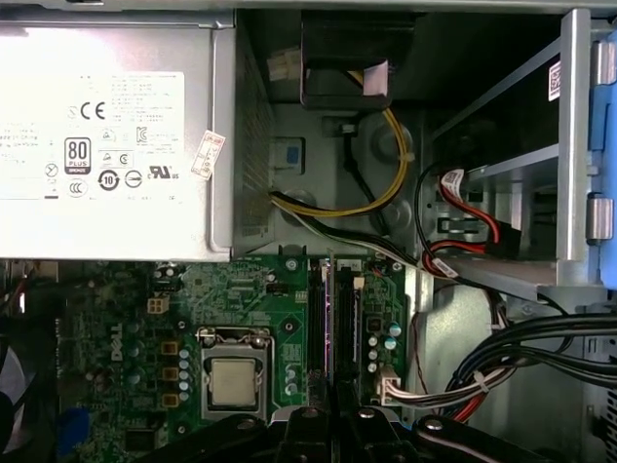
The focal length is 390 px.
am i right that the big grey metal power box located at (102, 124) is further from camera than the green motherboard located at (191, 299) No
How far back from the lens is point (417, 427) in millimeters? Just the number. 100
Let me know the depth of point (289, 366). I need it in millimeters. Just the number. 268
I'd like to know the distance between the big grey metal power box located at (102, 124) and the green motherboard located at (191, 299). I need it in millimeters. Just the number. 166
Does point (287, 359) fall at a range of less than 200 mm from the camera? No
